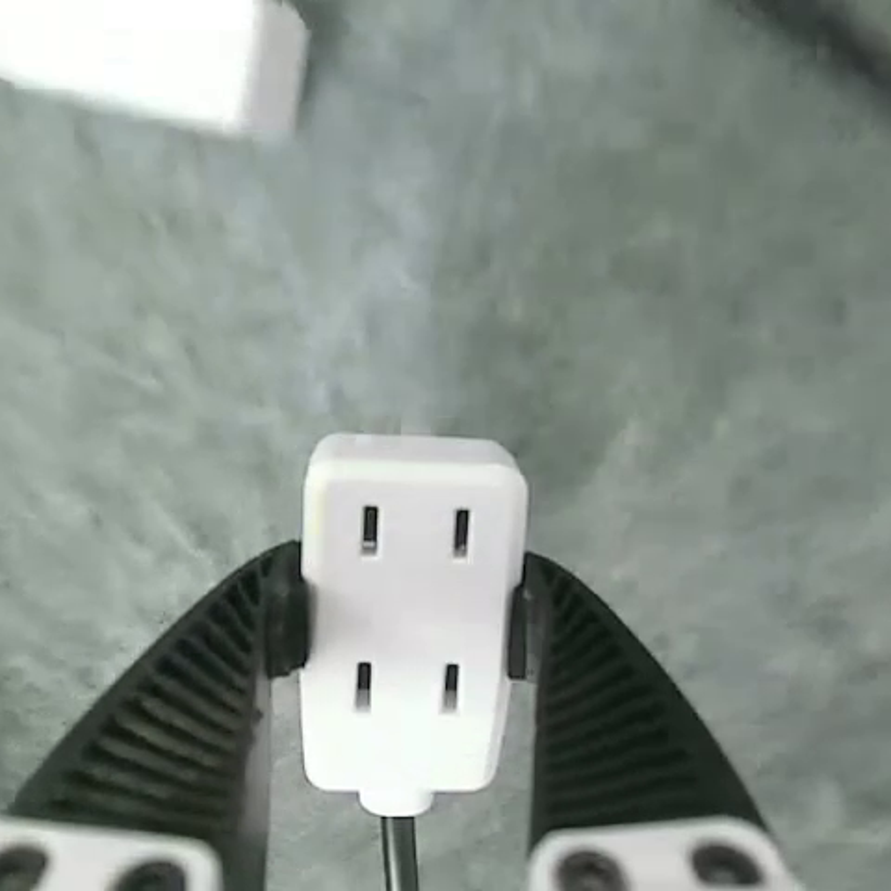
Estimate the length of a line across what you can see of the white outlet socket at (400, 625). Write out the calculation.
True size ≈ 2.9 cm
Opposite edges: (311, 622), (508, 629)
Size in pixels = √((508 − 311)² + (629 − 622)²) = 197 px
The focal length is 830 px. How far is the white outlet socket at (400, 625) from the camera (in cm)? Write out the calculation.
Depth = focal length × true size ÷ size in pixels = 830 × 2.9 ÷ 197 = 12.2 cm
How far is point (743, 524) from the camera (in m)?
0.16
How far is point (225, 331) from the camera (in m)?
0.16
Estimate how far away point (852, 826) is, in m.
0.18
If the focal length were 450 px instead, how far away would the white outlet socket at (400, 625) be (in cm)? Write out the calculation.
Depth = focal length × true size ÷ size in pixels = 450 × 2.9 ÷ 197 = 6.6 cm
